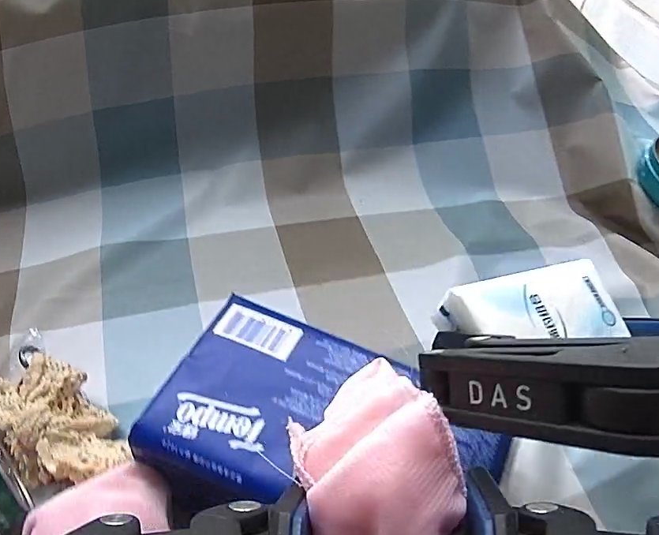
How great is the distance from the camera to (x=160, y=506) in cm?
23.6

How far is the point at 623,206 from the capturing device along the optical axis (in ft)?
1.49

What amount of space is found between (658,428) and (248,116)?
0.40 meters

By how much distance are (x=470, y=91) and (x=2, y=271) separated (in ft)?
1.33

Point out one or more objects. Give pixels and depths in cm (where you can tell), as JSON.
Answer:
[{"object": "rolled pink cloth", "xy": [384, 451], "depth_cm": 12.3}, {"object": "beige lace scrunchie", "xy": [38, 420]}, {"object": "blue Tempo tissue pack", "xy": [267, 405], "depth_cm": 25.2}]

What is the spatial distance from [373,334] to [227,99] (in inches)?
8.69

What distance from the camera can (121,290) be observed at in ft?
1.22

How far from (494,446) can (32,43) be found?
1.319ft

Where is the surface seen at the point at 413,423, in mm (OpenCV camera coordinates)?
(19, 35, 128)

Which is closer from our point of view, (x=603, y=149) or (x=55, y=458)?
(x=55, y=458)

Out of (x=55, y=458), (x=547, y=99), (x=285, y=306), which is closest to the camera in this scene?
(x=55, y=458)

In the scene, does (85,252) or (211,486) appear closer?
(211,486)

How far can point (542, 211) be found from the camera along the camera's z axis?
47.3cm

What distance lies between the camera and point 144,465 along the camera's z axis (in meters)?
0.25

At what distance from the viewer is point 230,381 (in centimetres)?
26.0

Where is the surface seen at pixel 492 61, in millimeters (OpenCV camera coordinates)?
(142, -190, 498)

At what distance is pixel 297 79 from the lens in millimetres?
454

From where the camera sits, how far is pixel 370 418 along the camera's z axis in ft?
0.44
